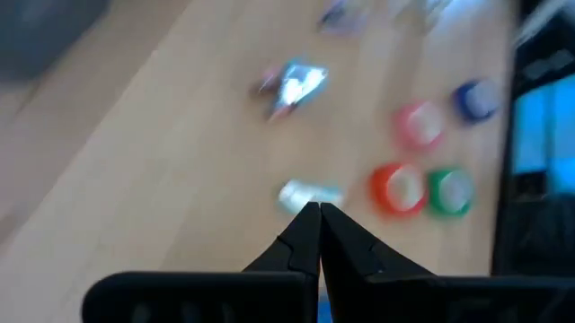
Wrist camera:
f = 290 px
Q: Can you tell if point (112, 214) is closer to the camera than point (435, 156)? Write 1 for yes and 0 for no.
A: 1
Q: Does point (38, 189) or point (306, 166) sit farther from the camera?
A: Point (306, 166).
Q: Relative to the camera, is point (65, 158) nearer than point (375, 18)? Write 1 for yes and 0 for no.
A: 1
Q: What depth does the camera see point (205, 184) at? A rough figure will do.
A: 25 centimetres.
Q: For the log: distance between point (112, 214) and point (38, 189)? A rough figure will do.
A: 5 centimetres.
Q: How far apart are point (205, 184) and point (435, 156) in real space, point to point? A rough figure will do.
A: 30 centimetres.
